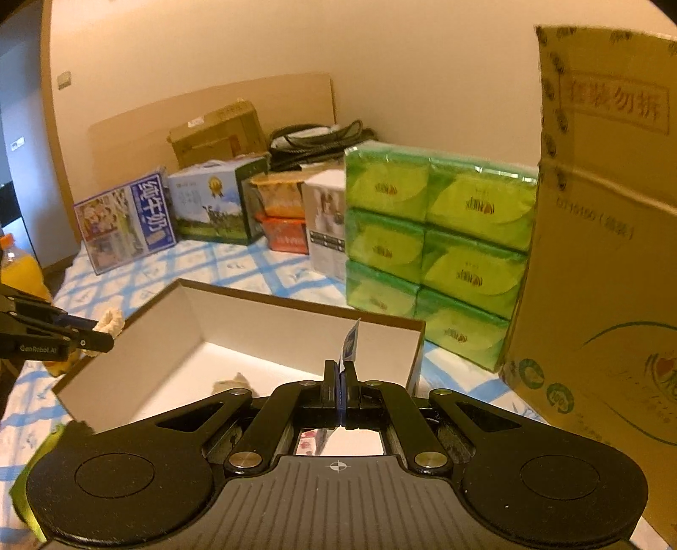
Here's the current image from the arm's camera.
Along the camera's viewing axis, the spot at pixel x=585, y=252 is 21cm out.
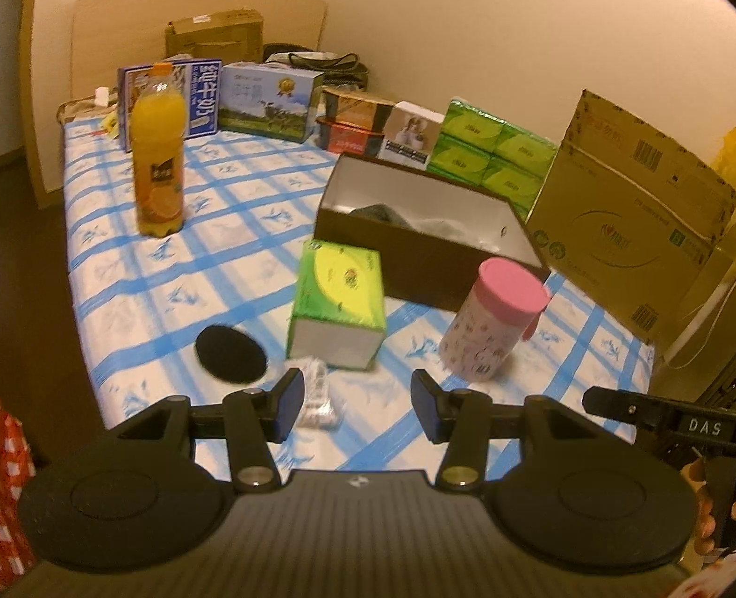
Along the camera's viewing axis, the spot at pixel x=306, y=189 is 70cm out.
